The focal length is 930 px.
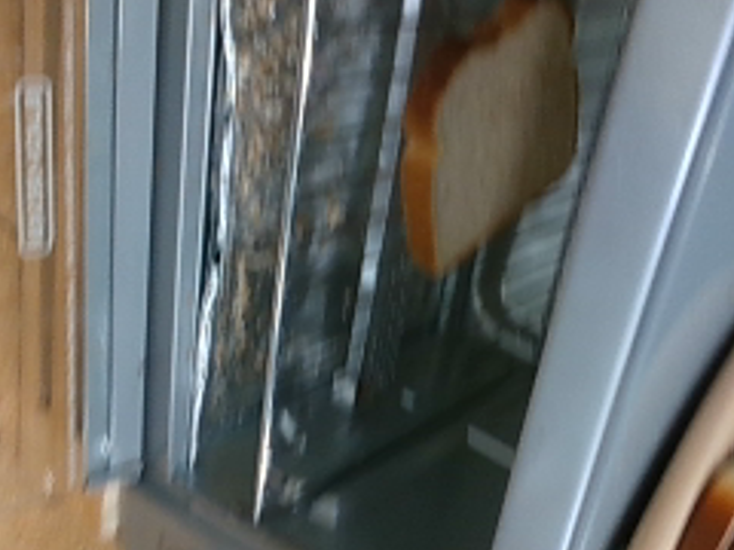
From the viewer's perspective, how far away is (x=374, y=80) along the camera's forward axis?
407mm

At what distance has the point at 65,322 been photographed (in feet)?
1.151

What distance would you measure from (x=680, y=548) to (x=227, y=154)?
209mm

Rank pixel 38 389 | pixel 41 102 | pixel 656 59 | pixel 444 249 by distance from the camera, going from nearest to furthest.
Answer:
1. pixel 656 59
2. pixel 41 102
3. pixel 444 249
4. pixel 38 389

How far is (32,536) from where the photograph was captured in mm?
468

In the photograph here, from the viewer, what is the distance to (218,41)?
310 millimetres

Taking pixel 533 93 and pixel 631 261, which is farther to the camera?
pixel 533 93

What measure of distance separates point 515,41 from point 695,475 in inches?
6.41

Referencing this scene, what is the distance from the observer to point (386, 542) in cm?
36.9

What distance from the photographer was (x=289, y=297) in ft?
1.397

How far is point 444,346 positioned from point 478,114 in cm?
20.6

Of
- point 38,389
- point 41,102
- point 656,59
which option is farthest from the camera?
point 38,389

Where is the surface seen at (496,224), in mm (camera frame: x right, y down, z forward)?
(53, -21, 378)

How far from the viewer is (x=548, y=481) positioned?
11.39 inches

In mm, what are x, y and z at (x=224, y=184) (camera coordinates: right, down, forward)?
(-50, -32, 334)

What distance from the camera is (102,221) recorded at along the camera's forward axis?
1.088 feet

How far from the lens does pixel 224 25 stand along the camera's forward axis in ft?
1.006

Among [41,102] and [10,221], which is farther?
[10,221]

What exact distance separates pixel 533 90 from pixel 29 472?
0.290 meters

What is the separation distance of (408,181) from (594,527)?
0.134 metres

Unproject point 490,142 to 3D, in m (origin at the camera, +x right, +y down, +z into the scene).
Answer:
(0.046, -0.050, 0.348)

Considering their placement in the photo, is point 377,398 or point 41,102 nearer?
point 41,102
